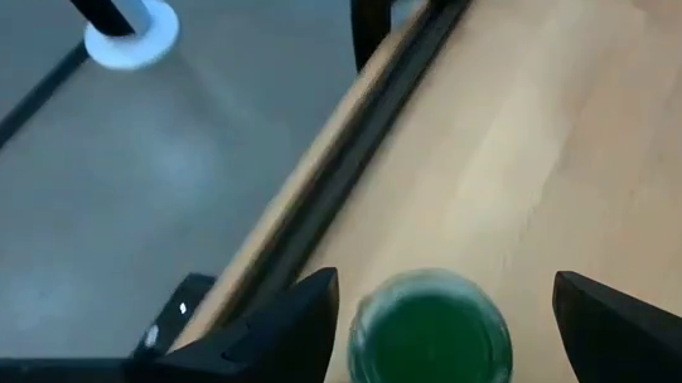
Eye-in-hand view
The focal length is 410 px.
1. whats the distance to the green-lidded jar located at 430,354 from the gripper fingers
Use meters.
0.017 m
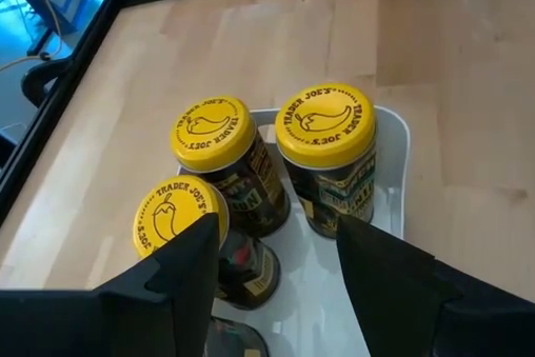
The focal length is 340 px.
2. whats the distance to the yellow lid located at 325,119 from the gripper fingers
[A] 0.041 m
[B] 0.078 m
[B]
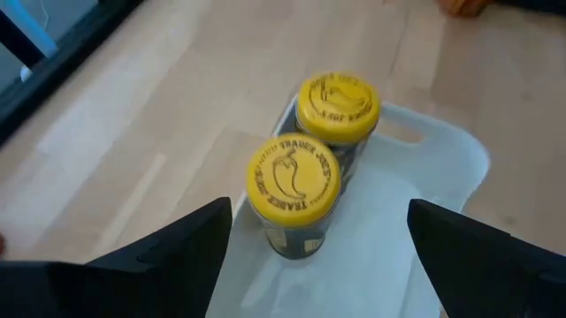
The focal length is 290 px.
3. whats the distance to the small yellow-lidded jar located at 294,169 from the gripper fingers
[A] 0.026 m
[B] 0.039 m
[B]
